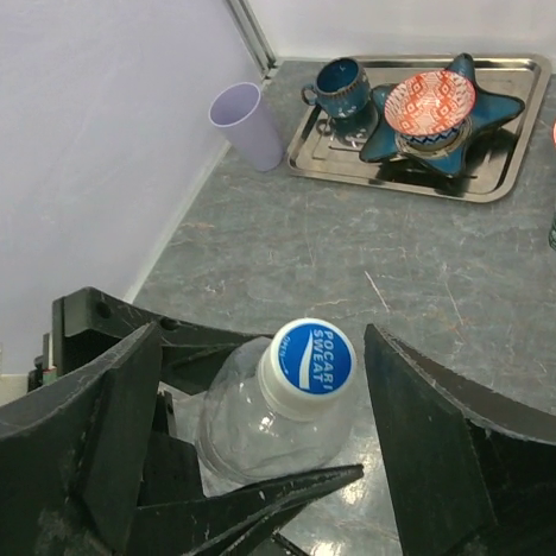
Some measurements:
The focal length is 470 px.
With respect to the gripper tips, the lateral displacement of the bottle seen at (x=279, y=404) is 0.2 inches right.
